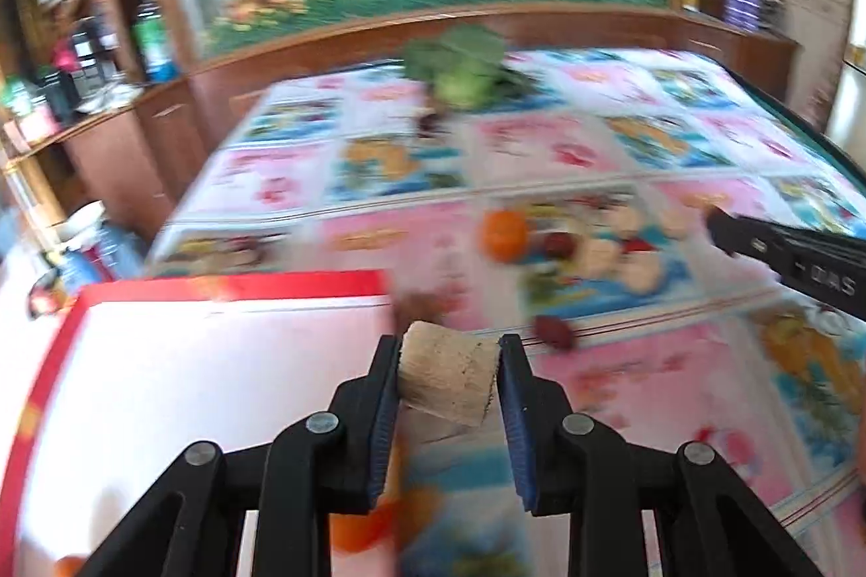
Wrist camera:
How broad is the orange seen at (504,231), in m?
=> About 0.029 m
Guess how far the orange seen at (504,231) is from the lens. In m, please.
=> About 0.246 m
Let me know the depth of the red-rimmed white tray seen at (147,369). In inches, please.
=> About 7.8 in
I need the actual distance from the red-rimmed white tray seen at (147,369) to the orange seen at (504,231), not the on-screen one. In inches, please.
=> About 9.7 in
